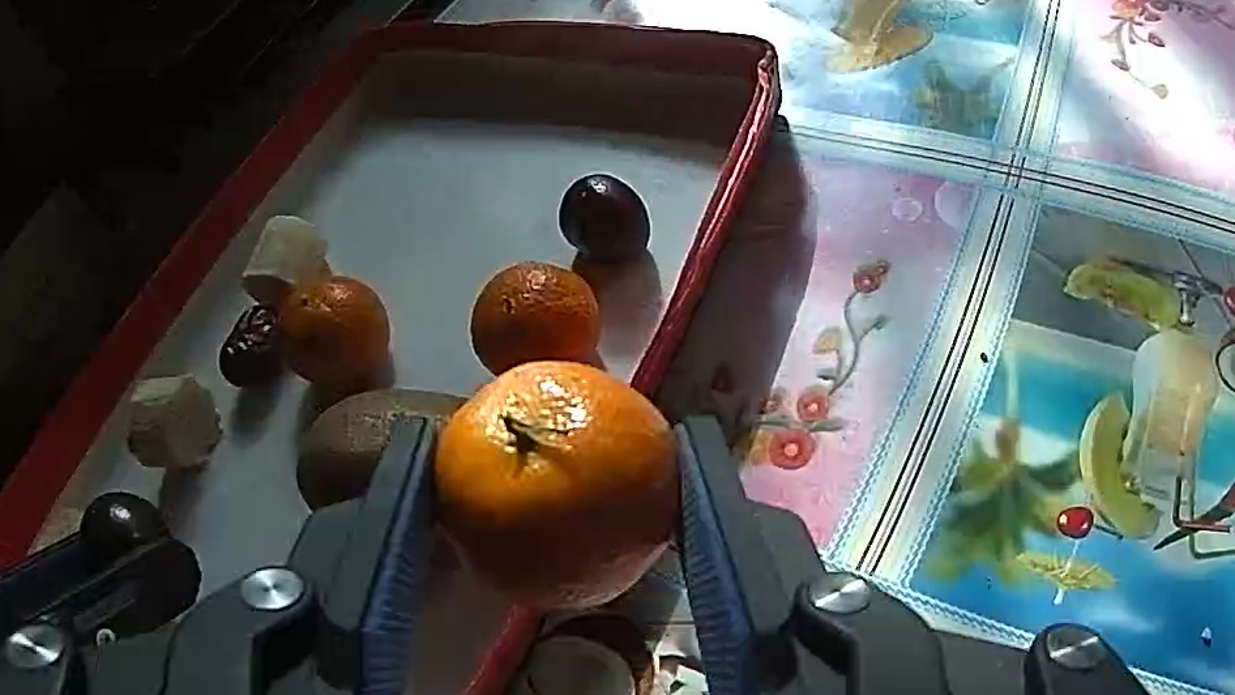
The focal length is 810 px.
1. Suppose I rotate this shot 90° counterclockwise to make it portrait. Will the tangerine at <337, 331> sit higher or lower in the frame than the orange at <555, 467>? Answer in JSON.
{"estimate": "lower"}
2. Suppose we store range-from-camera for the tangerine at <337, 331> and the orange at <555, 467>. Which gets the minimum of the two ranges, the orange at <555, 467> or the tangerine at <337, 331>? Answer in JSON.
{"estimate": "the orange"}
3. Adding atmospheric haze in post, where far objects fade toward gray, which of the orange at <555, 467> or the tangerine at <337, 331> would fade more toward gray? Answer in JSON.
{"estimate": "the tangerine"}
